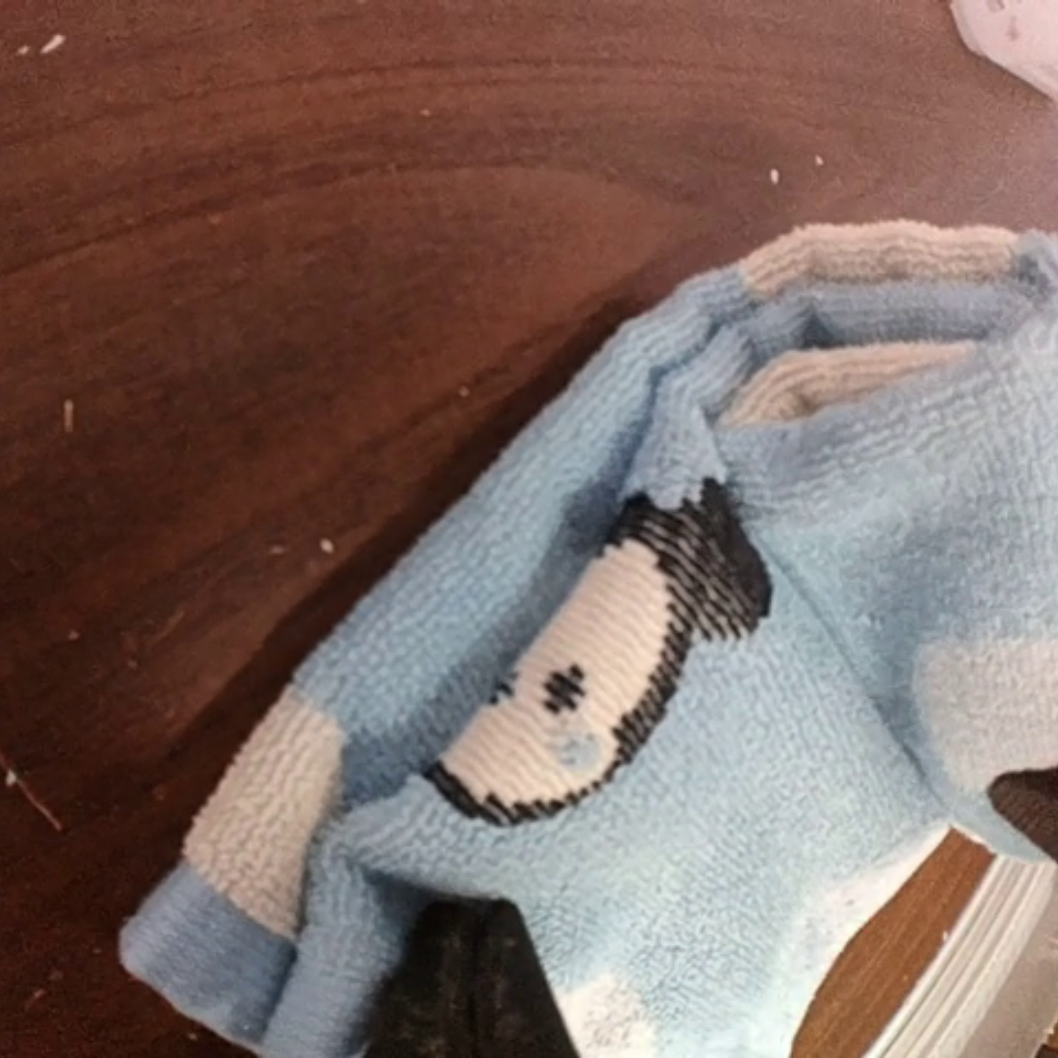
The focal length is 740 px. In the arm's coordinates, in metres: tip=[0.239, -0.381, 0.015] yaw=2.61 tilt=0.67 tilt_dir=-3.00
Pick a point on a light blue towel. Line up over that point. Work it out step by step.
Light blue towel: at (785, 585)
Spot straight below the gripper: (445, 913)
Offset right in the image ≈ 0.039 m
Offset up in the image ≈ 0.048 m
Image right, in the arm's axes = (cos(yaw), sin(yaw)) = (cos(2.61), sin(2.61)) = (-0.862, 0.507)
Image up, in the arm's axes = (-sin(yaw), cos(yaw)) = (-0.507, -0.862)
Move = offset right * image right + offset up * image up = 0.039 * (-0.862, 0.507) + 0.048 * (-0.507, -0.862) = (-0.058, -0.022) m
Goal = tip + move = (0.239, -0.381) + (-0.058, -0.022) = (0.181, -0.403) m
Distance to move = sqrt((-0.058)^2 + (-0.022)^2) = 0.062 m
Lined up already (within 0.02 m)? 0.062 >= 0.02, so no
